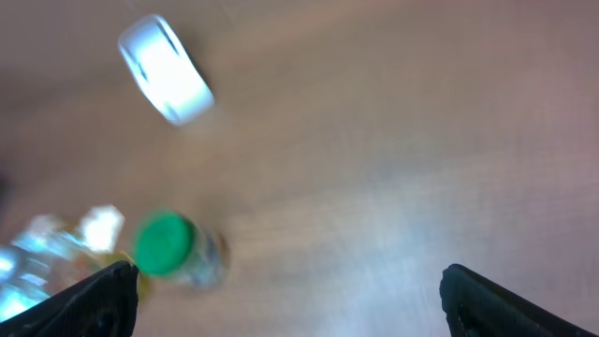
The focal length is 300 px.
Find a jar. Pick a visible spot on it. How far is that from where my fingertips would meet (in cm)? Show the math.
Where the fingertips would meet: at (296, 278), depth ≈ 9.5 cm
Jar: at (178, 248), depth ≈ 30.9 cm
Forward = object depth - fingertip depth = 30.9 - 9.5 = 21.4 cm
Right of the fingertips ≈ -12.1 cm
Down from the fingertips ≈ 4.8 cm
Total distance = √(forward² + right² + down²) = √(21.4² + (-12.1)² + 4.8²) = 25.0 cm
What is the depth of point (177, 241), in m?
0.314
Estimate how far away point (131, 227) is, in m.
0.456
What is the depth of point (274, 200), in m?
0.395
